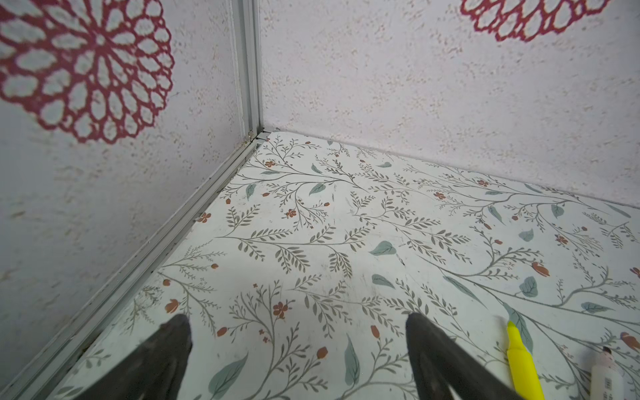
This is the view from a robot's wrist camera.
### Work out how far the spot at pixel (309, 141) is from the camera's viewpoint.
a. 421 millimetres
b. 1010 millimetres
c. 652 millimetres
a. 421 millimetres

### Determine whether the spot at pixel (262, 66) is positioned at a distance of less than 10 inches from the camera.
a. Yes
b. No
b. No

